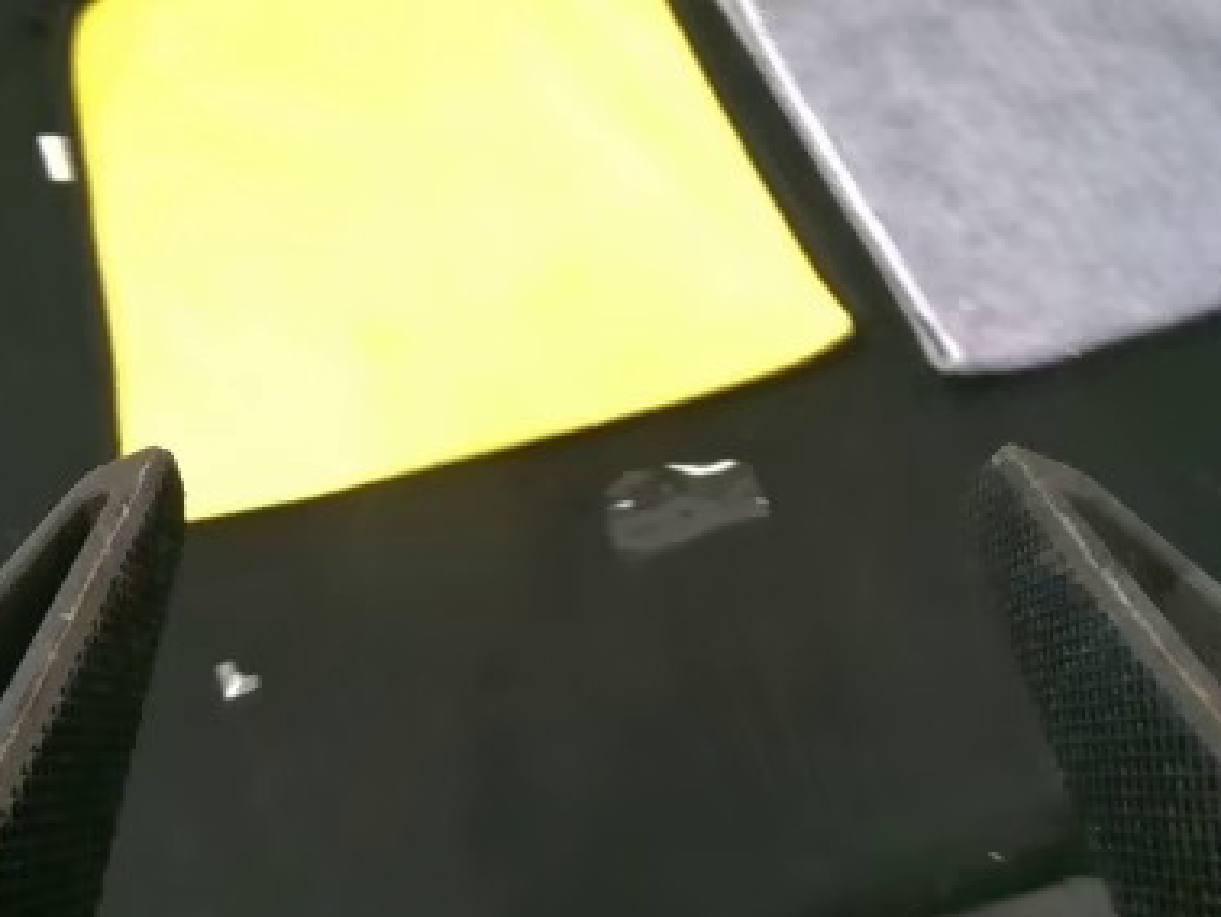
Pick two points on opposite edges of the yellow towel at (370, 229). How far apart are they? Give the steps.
Actual size ≈ 28.2 cm
Edge pixels: (101, 265), (758, 178)
Size in pixels = √((758 - 101)² + (265 - 178)²) = 663 px
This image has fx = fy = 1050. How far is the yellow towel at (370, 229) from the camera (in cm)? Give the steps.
Depth = focal length · actual size / size in pixels = 1050 · 28.2 / 663 = 44.7 cm
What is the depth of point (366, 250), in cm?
43.8
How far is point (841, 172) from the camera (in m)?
0.443
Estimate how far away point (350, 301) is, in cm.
42.8
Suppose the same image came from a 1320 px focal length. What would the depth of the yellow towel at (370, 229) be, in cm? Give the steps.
Depth = focal length · actual size / size in pixels = 1320 · 28.2 / 663 = 56.1 cm
